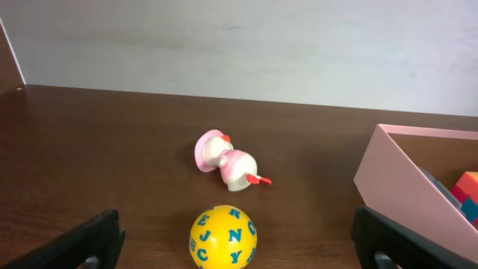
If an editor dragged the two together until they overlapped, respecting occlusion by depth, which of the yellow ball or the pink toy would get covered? the pink toy
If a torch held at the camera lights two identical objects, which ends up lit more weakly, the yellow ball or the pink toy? the pink toy
